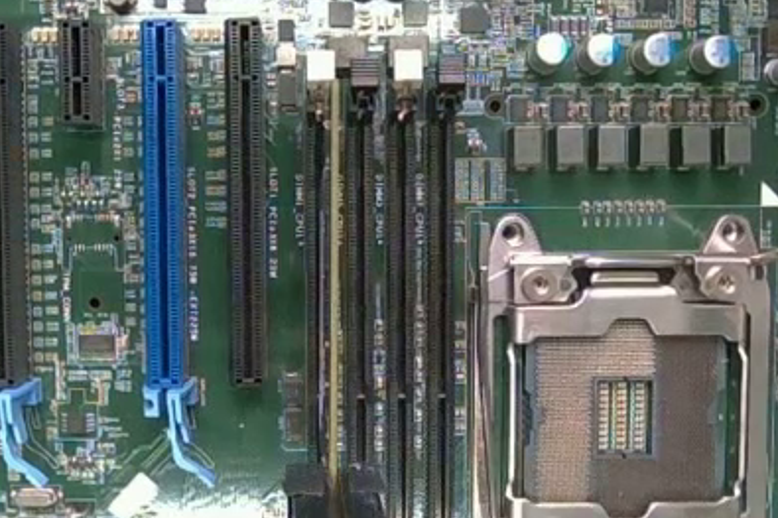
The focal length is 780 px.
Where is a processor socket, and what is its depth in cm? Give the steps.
Position in the image: (629, 420)
Opposite edges: (475, 411), (769, 411)
Size in pixels = 769 - 475 = 294 px
True size ≈ 7.6 cm
Distance from the camera = focal length · true size / size in pixels = 780 · 7.6 / 294 = 20.2 cm
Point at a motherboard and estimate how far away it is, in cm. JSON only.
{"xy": [99, 262], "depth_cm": 19.9}
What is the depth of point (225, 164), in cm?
19.6
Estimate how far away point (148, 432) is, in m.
0.20
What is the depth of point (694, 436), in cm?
19.7
